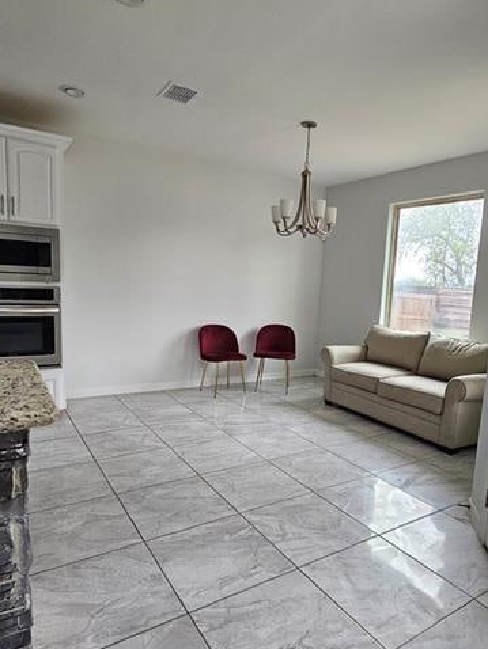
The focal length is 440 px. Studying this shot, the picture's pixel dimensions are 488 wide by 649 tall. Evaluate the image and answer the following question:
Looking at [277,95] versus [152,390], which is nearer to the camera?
[277,95]

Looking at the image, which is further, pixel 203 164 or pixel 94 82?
pixel 203 164

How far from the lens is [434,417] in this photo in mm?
3415

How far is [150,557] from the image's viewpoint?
2008 millimetres

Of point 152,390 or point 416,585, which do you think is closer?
point 416,585

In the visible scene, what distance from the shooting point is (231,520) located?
2.32 m

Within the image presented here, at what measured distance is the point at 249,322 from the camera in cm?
551

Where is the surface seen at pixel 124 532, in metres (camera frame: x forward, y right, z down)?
(2.20, -0.59, 1.05)

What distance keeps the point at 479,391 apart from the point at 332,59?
2.53 meters

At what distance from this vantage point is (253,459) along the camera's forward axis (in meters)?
3.14

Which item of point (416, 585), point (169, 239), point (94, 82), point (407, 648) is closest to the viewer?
point (407, 648)

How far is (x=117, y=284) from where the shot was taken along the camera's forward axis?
15.3ft

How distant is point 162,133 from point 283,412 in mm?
2903

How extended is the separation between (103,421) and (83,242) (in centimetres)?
178

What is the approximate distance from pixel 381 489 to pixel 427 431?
1.00 meters

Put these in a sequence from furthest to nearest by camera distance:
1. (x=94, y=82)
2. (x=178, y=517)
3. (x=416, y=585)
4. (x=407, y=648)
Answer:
(x=94, y=82), (x=178, y=517), (x=416, y=585), (x=407, y=648)

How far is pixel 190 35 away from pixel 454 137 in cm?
249

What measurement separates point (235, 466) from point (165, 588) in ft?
4.08

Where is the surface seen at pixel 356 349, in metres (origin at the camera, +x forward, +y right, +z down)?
(4.74, 1.26, 0.29)

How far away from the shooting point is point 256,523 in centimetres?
229

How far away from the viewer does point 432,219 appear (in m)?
4.63

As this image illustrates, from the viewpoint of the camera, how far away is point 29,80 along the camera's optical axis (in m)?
3.18

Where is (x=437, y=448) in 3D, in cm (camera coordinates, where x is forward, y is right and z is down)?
(342, 158, 102)
